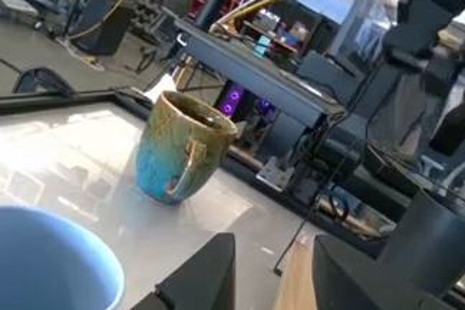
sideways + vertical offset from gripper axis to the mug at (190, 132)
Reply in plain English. Go 5.5 centimetres to the left and 6.6 centimetres down.
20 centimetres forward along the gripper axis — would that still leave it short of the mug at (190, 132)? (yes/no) Yes
